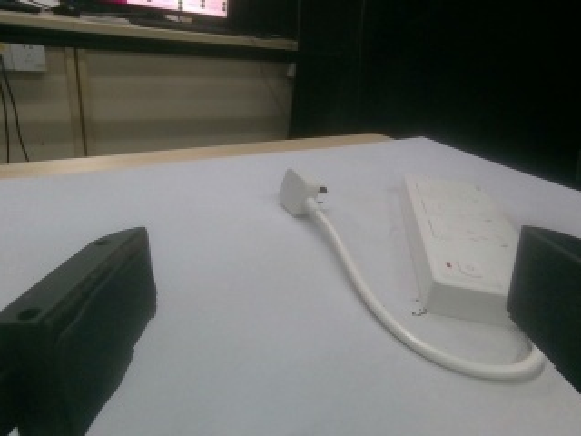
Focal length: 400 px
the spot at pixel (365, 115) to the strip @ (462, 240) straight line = 1.08 m
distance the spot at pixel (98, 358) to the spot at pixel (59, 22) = 1.46 m
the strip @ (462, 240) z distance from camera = 0.30 m
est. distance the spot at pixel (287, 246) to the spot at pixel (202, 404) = 0.15 m
